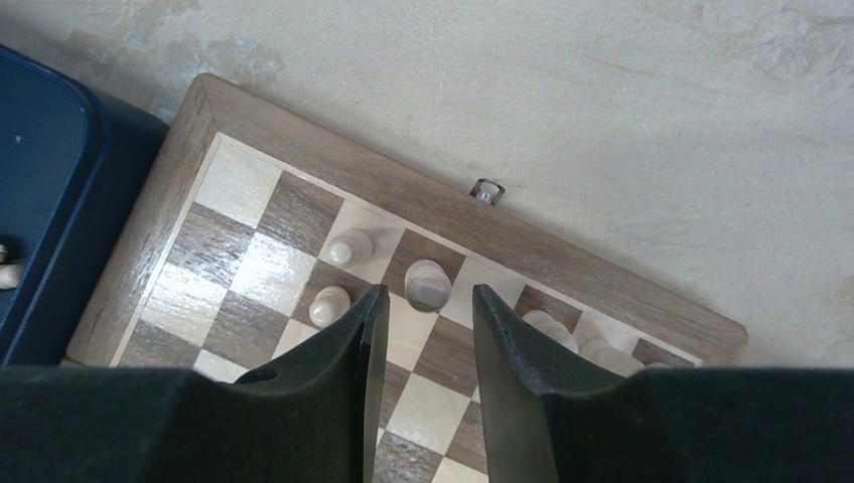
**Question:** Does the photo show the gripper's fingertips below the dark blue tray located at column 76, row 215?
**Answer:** yes

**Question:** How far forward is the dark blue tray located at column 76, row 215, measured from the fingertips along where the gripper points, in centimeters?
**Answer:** 3.3

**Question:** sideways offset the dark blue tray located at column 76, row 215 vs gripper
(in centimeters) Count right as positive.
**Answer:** -13.8

